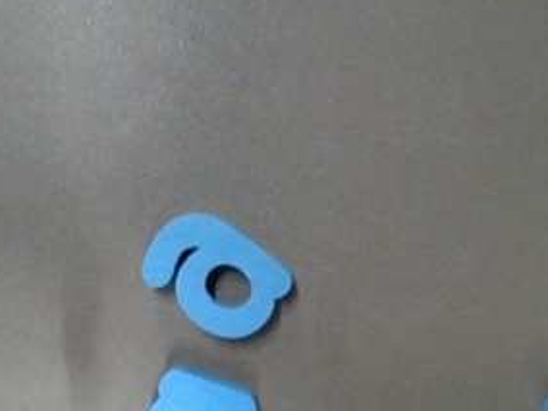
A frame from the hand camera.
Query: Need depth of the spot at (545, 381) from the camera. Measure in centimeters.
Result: Close to 18 centimeters.
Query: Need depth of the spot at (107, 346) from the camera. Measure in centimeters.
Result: Close to 18 centimeters.
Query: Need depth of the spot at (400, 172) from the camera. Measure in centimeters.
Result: Close to 19 centimeters.
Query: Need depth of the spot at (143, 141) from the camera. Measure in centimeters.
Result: Close to 18 centimeters.
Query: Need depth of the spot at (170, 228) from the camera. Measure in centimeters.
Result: Close to 18 centimeters.
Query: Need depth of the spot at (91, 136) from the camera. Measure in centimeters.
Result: Close to 18 centimeters.
